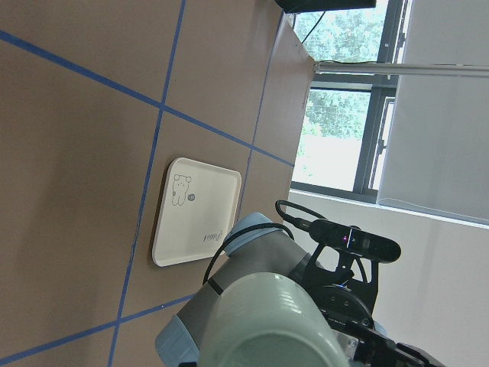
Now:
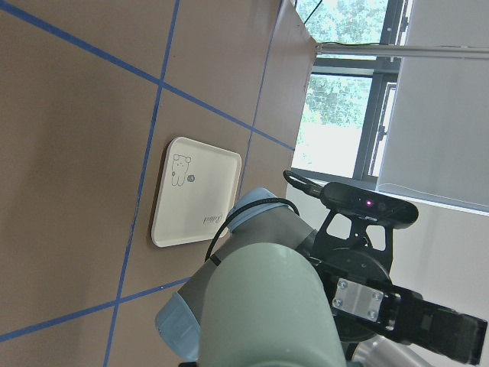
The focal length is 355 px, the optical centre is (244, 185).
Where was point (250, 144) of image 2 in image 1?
[249, 162]
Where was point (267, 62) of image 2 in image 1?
[266, 81]
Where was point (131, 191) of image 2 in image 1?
[132, 212]
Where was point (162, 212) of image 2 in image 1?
[163, 231]
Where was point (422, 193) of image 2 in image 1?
[422, 208]
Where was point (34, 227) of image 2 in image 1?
[37, 251]
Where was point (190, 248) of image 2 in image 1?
[190, 267]
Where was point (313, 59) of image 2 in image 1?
[312, 76]
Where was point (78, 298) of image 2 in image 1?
[79, 319]
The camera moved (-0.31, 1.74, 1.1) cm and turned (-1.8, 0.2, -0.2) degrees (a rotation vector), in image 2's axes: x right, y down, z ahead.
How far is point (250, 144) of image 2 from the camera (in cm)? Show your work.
In image 1: (249, 162)
Lens distortion: small
Corrected for the turn = (249, 162) rotated by (1.8, -0.2, 0.2) degrees = (248, 151)
Shift in y = 151 − 144 = 7 px, too small to triangulate
Depth ≈ 98.8 cm
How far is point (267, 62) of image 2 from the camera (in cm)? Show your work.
In image 1: (266, 81)
Lens distortion: small
Corrected for the turn = (266, 81) rotated by (1.8, -0.2, 0.2) degrees = (265, 69)
Shift in y = 69 − 62 = 7 px, too small to triangulate
Depth ≈ 97.7 cm
